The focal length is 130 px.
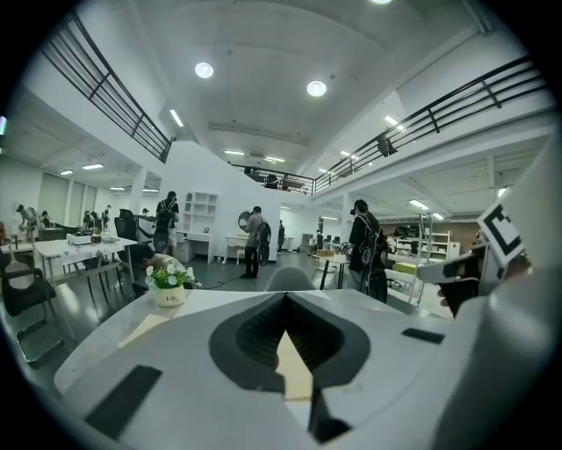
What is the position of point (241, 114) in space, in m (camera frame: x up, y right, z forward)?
(5.402, -2.029, 5.181)

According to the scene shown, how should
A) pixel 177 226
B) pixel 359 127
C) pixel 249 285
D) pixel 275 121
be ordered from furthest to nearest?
pixel 275 121 → pixel 359 127 → pixel 177 226 → pixel 249 285

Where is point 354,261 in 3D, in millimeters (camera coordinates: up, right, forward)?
(-432, 862, 1463)

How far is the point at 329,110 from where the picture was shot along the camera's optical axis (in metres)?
4.442

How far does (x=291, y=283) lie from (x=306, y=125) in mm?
7228

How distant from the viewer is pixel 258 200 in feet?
13.660

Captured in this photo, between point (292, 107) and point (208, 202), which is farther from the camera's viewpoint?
point (292, 107)

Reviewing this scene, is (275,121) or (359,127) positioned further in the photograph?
(275,121)

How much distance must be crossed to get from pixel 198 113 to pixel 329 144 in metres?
6.333

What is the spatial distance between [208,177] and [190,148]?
4.477 ft

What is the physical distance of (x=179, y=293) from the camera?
1.459 ft

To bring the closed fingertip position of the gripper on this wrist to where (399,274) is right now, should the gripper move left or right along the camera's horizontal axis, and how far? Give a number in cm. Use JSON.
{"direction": "right", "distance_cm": 271.8}

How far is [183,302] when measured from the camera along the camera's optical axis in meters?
0.450

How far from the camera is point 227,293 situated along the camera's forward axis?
63.5cm

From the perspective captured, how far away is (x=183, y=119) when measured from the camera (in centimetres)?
390.9

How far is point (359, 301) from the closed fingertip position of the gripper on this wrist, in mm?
775

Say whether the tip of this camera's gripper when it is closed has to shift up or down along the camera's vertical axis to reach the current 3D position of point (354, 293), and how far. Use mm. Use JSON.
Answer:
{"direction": "down", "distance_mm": 379}

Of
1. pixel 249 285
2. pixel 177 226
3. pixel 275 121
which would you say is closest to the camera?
pixel 249 285

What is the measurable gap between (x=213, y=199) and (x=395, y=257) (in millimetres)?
5078

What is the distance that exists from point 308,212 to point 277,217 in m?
2.845

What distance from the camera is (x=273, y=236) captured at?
4282 millimetres

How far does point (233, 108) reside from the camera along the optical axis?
477.3 cm

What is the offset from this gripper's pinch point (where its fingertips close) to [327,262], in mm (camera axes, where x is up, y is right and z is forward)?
(-534, 715, 1918)

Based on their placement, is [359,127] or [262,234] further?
[359,127]

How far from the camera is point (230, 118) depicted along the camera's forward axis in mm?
5377

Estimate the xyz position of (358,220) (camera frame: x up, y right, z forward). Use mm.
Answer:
(68, 920, 1483)

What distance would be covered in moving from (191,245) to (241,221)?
163.5cm
